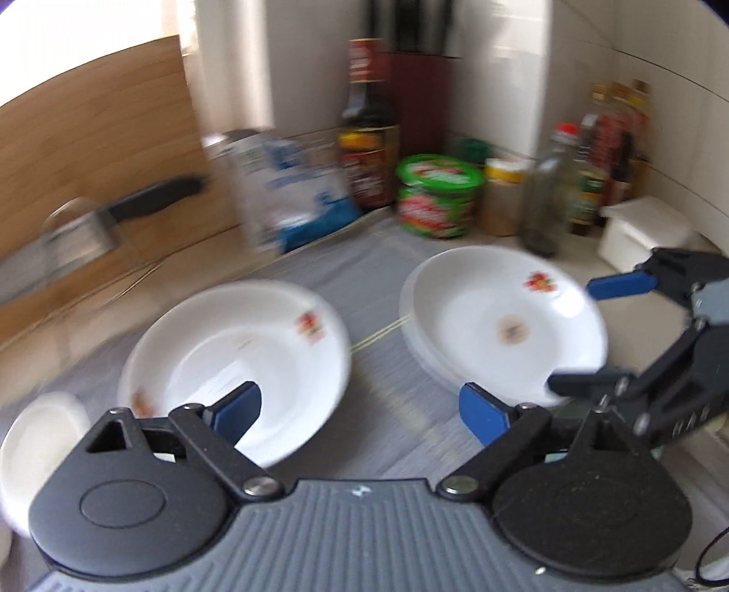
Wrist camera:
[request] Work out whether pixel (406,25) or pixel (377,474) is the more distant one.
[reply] As for pixel (406,25) and pixel (377,474), the farther away is pixel (406,25).
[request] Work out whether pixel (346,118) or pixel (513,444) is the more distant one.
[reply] As for pixel (346,118) and pixel (513,444), the farther away is pixel (346,118).
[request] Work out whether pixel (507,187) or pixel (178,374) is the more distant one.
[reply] As for pixel (507,187) and pixel (178,374), the farther away is pixel (507,187).
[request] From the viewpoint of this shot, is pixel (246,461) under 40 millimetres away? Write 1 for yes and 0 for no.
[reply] 0
